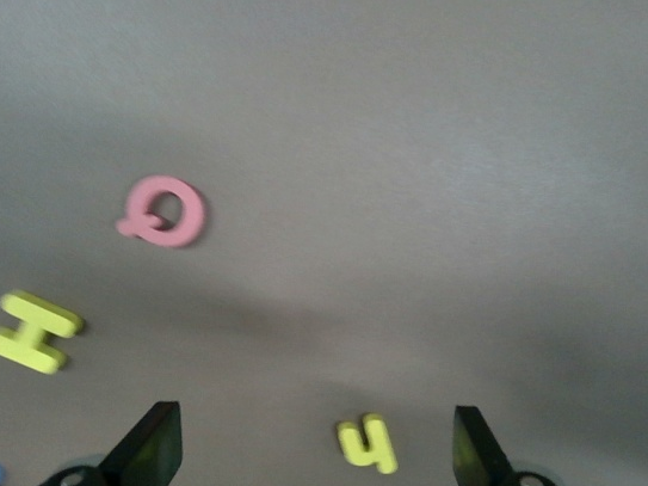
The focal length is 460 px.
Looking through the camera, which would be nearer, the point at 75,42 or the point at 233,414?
the point at 75,42

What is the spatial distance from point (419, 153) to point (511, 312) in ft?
0.320

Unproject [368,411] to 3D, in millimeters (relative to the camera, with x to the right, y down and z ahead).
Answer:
(24, 90, 244)

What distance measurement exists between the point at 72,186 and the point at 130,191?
0.026m

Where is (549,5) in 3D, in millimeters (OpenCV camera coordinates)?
(108, -114, 216)

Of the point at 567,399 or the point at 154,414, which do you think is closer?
the point at 154,414

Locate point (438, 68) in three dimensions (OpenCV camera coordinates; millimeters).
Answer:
(55, -83, 218)

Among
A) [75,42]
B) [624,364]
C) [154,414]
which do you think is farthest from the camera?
[624,364]

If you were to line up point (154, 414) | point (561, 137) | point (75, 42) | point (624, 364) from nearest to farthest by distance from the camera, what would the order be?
point (154, 414) → point (75, 42) → point (561, 137) → point (624, 364)

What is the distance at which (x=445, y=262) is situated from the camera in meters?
0.233

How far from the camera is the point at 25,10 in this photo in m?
0.204

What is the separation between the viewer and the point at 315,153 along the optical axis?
0.724 ft

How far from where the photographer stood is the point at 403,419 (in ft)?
0.807

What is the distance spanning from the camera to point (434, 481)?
0.254 m

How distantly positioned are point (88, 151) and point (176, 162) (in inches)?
1.51

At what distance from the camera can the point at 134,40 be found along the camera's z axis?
8.20 inches

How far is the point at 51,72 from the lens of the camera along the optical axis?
20.8 cm

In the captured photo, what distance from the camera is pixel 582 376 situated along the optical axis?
0.249m

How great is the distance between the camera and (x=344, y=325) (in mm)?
235

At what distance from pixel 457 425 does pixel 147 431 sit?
91 millimetres

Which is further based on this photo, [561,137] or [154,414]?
[561,137]

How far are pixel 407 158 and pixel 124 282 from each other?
5.84 inches

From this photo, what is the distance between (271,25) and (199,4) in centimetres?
3.2
